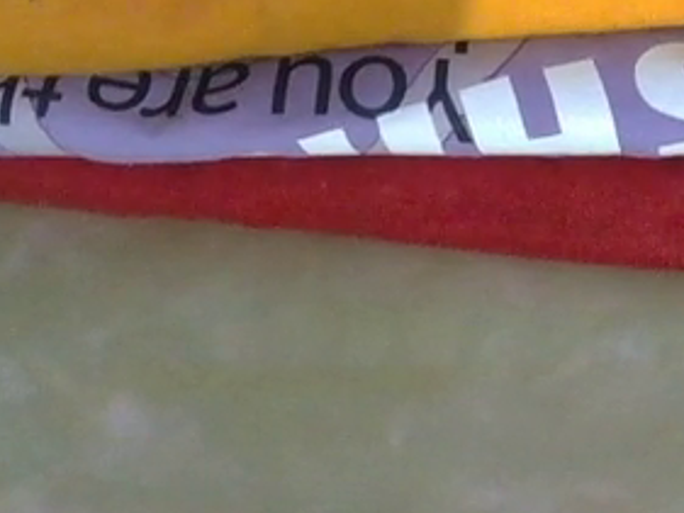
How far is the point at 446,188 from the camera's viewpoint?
0.655 feet

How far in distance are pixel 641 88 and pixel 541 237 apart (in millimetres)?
40

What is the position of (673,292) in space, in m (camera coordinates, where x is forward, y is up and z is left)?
(0.206, -0.008, -0.072)

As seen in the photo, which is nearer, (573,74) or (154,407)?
(573,74)

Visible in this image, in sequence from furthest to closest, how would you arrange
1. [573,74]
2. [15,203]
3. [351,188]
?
[15,203], [351,188], [573,74]

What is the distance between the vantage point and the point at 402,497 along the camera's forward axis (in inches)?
7.25

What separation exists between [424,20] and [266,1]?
0.099ft

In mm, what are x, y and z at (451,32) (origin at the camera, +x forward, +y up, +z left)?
(182, 43, -21)

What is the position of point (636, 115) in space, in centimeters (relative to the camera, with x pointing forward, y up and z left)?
(18.0, 2.7, -5.6)

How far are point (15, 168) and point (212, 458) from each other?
8.1cm

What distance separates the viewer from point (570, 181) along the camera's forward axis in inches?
7.66

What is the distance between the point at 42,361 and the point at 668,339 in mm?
135

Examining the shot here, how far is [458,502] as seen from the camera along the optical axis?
183 millimetres

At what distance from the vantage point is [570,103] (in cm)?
18.1

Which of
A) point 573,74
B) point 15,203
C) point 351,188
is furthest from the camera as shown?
point 15,203

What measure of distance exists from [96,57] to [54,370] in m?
0.071

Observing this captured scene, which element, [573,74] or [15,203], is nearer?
[573,74]

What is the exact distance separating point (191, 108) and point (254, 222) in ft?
0.124

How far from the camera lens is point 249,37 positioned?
18.1cm

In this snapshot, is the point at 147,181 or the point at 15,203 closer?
the point at 147,181

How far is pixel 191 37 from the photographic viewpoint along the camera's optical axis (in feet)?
0.593

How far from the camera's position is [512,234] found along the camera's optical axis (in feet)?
0.675

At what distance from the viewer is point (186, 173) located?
0.210m
